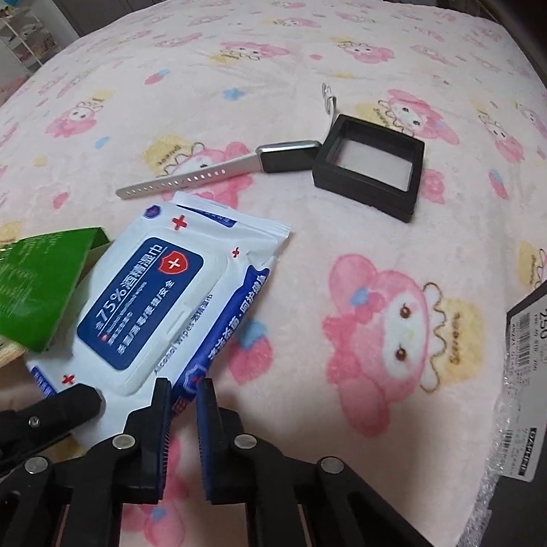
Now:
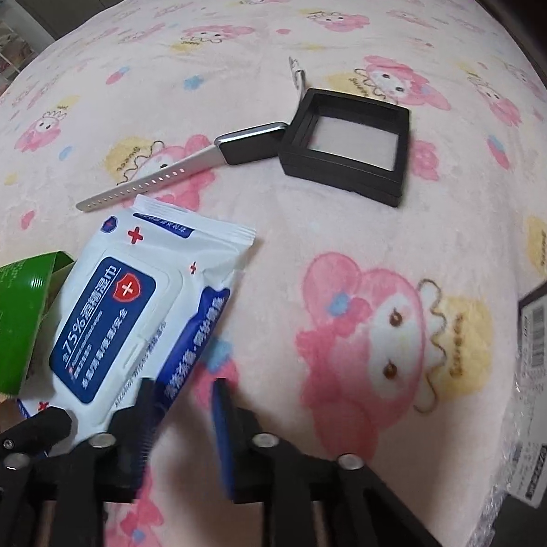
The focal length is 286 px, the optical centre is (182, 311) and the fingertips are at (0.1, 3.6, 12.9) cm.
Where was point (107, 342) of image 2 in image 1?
[150, 309]
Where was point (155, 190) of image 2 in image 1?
[194, 187]
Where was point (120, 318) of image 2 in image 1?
[166, 288]
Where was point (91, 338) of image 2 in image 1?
[132, 306]
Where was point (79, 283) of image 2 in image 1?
[118, 259]
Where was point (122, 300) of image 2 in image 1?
[168, 273]
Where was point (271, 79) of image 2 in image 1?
[306, 100]
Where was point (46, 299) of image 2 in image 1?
[81, 271]
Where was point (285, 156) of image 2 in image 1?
[317, 170]
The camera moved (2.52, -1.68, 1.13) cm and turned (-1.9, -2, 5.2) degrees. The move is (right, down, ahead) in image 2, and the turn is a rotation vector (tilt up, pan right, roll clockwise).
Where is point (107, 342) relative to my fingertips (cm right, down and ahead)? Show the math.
In image 1: (150, 309)
Lens distortion: small
Without the rotation = (150, 309) rotated by (1.9, 2, -5.2) degrees = (160, 302)
Parallax in x = 160 - 107 = 53 px
Pixels from centre = 160 - 182 = -22 px
Depth = (focal length × move right - pixels from centre × move ahead) / parallax = (286 × 2.52 - (-22) × 1.13) / 53 = (720.72 - (-24.86)) / 53 = 745.58 / 53 = 14.1 cm
Right of the camera = (x - centre x) × depth / focal length = (107 - 182) × 14.1 / 286 = -3.7 cm
Down from the camera = (y - centre y) × depth / focal length = (342 - 311) × 14.1 / 286 = 1.5 cm
From the fingertips = (right, down, depth) - fingertips = (-3.7, 1.5, 14.1) - (0.1, 3.6, 12.9) = (-3.8, -2.1, 1.2) cm
Between the fingers? no
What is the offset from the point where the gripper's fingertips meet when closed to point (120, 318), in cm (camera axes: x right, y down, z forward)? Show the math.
In image 1: (166, 288)
Lens distortion: small
Without the rotation = (166, 288) rotated by (1.9, 2, -5.2) degrees = (174, 280)
Parallax in x = 174 - 120 = 54 px
Pixels from centre = 174 - 182 = -8 px
Depth = (focal length × move right - pixels from centre × move ahead) / parallax = (286 × 2.52 - (-8) × 1.13) / 54 = (720.72 - (-9.04)) / 54 = 729.76 / 54 = 13.5 cm
Right of the camera = (x - centre x) × depth / focal length = (120 - 182) × 13.5 / 286 = -2.9 cm
Down from the camera = (y - centre y) × depth / focal length = (318 - 311) × 13.5 / 286 = 0.3 cm
From the fingertips = (right, down, depth) - fingertips = (-2.9, 0.3, 13.5) - (0.1, 3.6, 12.9) = (-3.0, -3.3, 0.6) cm
Between the fingers? no
